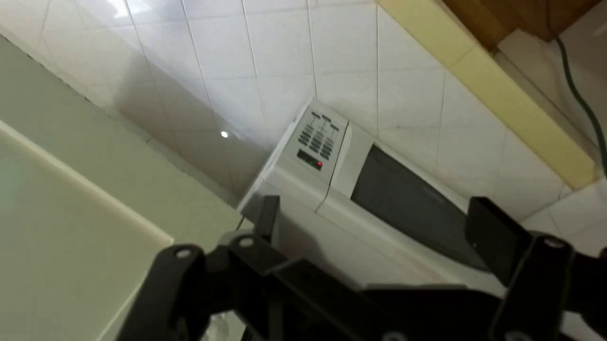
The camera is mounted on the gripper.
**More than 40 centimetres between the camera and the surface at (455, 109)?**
Yep.

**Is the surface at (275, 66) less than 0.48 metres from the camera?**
Nope.

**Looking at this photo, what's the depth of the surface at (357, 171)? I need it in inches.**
Roughly 19.1 inches.

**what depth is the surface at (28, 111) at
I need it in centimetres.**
Roughly 28.9 centimetres.

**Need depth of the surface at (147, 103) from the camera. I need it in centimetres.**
Roughly 72.3 centimetres.

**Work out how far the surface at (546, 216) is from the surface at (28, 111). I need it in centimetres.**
Roughly 77.9 centimetres.

